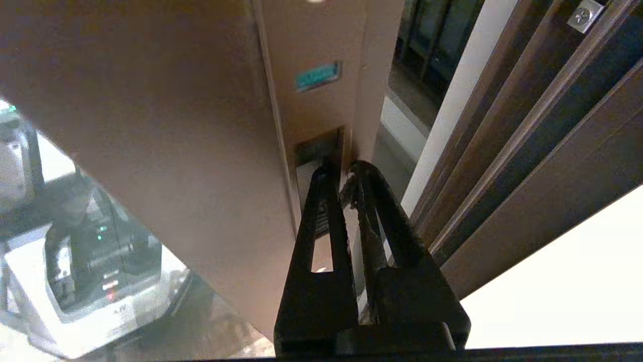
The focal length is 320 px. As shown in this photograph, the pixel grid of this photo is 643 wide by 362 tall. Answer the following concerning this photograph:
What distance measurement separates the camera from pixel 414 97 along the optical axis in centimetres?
99.3

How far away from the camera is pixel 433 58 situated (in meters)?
0.990
